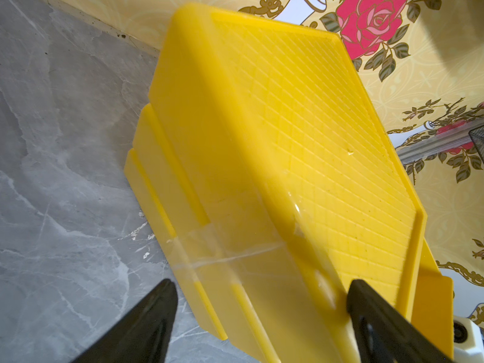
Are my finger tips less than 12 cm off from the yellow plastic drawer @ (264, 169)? yes
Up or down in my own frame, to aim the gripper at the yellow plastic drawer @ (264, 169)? up
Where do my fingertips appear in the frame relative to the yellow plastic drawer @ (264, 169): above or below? below
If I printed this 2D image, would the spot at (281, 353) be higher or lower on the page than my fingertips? lower
